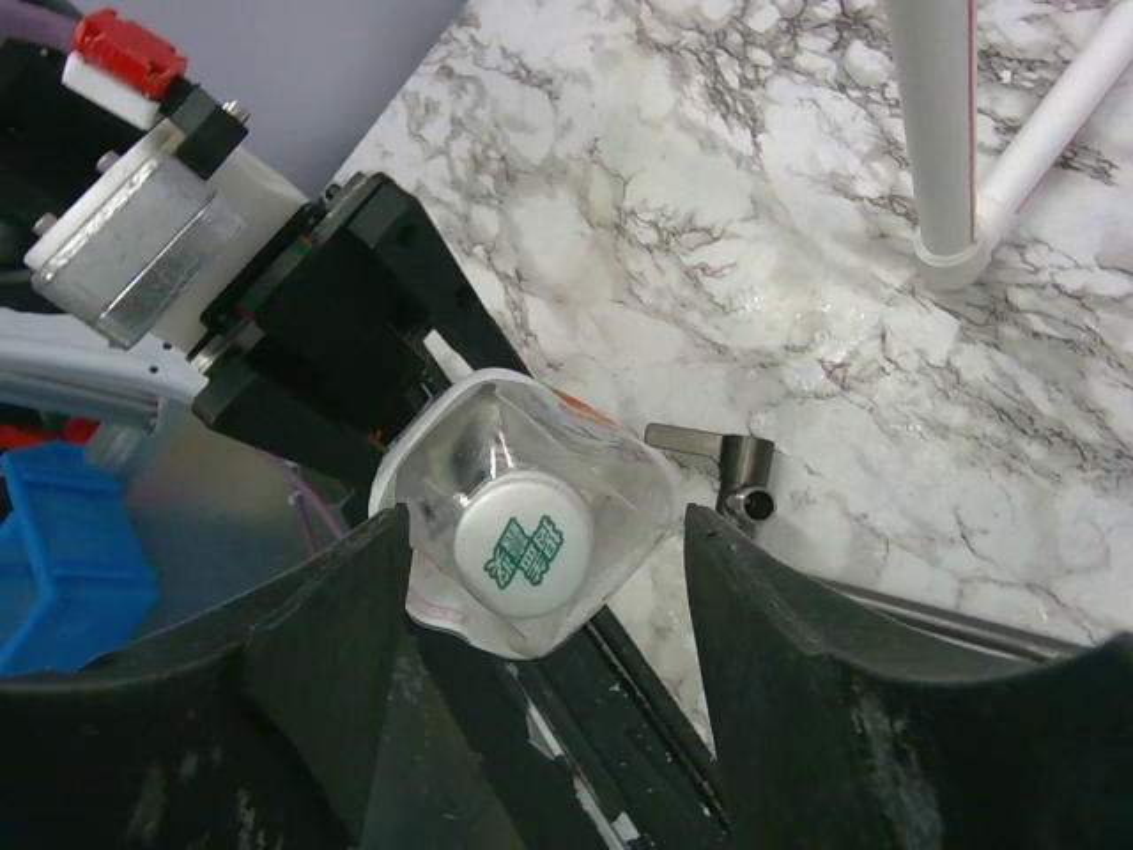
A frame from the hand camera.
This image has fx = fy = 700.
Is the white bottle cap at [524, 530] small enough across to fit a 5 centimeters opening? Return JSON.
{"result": true}
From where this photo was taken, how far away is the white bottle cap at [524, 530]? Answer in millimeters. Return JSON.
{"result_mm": 143}
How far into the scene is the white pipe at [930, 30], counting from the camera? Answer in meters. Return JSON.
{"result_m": 0.206}
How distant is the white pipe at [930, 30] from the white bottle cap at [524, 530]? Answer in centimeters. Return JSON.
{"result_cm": 19.4}
